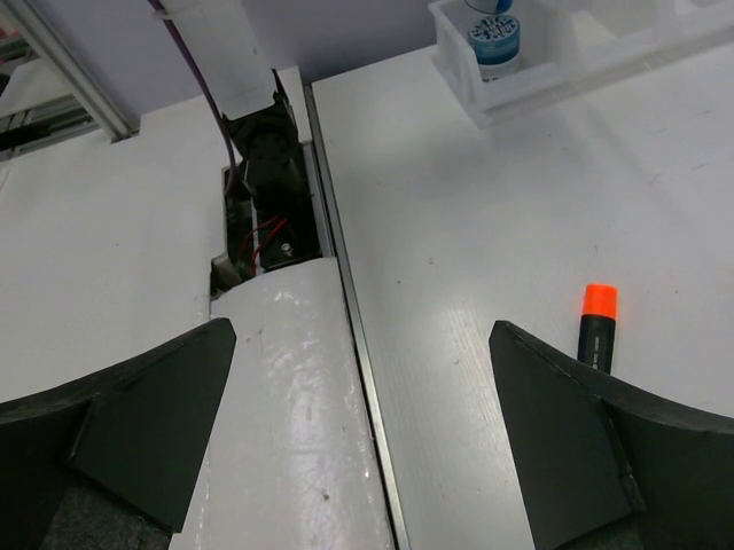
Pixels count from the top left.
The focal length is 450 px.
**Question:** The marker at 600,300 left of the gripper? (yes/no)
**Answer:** No.

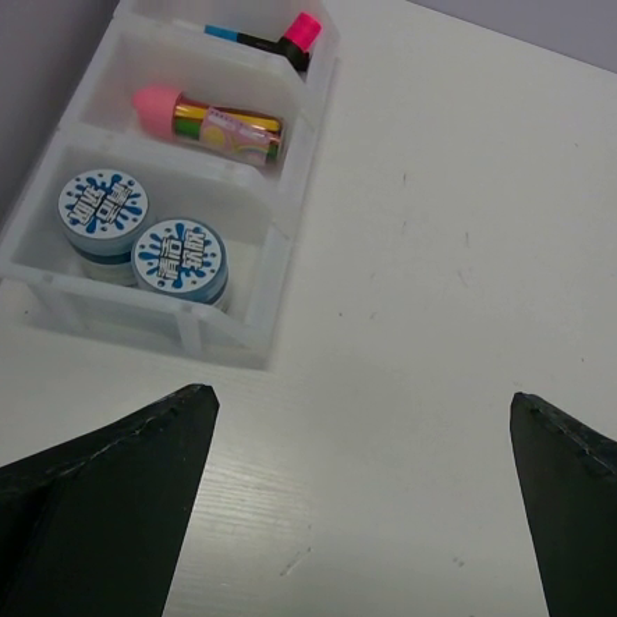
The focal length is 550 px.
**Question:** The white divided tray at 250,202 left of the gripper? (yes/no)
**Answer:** Yes.

